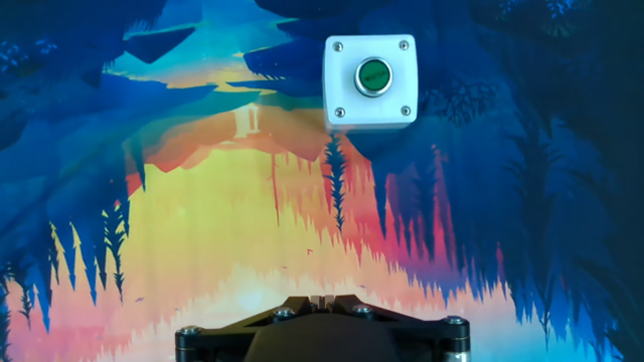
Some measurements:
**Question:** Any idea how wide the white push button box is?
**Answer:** 3.0 inches

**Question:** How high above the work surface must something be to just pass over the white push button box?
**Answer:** 3.2 inches

